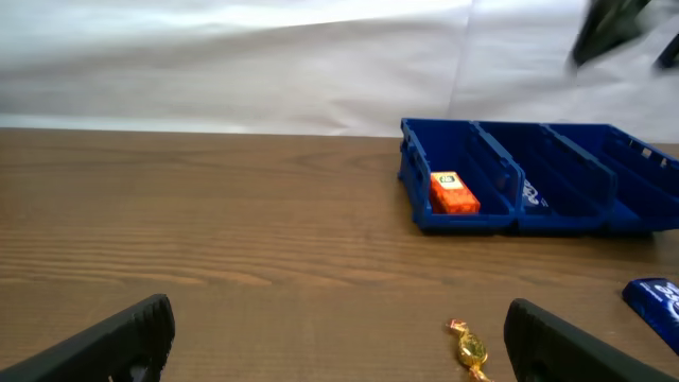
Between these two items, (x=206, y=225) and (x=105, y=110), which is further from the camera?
(x=105, y=110)

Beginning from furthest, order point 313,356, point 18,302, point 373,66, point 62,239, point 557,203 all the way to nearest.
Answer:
point 373,66 → point 557,203 → point 62,239 → point 18,302 → point 313,356

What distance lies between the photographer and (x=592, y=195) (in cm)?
37.4

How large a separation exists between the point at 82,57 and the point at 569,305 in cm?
72.1

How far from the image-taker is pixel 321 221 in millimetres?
400

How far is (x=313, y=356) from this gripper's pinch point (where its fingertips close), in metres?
0.186

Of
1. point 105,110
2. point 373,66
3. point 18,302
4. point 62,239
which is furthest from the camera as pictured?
point 105,110

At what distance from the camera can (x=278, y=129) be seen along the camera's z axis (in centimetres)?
59.7

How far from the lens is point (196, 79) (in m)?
0.554

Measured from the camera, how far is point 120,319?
0.079 metres

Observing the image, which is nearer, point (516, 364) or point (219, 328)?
point (516, 364)

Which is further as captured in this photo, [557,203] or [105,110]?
[105,110]

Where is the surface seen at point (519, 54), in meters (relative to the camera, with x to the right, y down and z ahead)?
(0.290, -0.213, 0.528)

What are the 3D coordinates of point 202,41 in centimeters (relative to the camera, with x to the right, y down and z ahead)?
(-19.9, -23.1, 52.5)

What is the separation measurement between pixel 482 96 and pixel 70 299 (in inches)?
23.57

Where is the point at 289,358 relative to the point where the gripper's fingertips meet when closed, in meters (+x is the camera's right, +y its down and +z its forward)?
(-0.032, 0.089, 0.161)

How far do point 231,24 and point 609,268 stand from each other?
57.0 cm

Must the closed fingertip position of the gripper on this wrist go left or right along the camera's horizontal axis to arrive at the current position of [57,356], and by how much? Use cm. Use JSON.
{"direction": "left", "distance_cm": 5.3}

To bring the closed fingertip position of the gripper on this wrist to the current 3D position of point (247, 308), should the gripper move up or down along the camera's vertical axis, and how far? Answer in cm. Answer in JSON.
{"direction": "down", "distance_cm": 6.4}

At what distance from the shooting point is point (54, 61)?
53.8cm

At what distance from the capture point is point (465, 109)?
575mm

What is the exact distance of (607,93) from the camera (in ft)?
1.851

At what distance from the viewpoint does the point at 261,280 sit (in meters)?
0.320

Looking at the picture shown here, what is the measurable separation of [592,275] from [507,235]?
0.280 ft

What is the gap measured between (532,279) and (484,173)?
13.4 cm

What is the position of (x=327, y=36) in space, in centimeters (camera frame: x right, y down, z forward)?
(-0.7, -23.5, 51.8)

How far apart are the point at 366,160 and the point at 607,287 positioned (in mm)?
328
